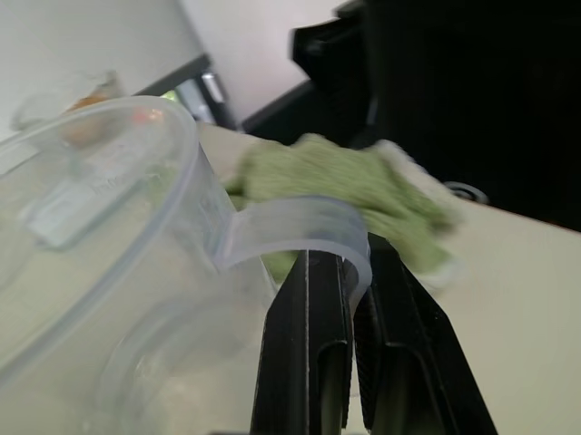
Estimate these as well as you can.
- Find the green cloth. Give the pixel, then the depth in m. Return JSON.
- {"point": [337, 176], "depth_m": 0.207}
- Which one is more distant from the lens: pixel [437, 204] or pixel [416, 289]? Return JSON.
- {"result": "pixel [437, 204]"}
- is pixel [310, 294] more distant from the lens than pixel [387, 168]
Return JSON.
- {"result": false}
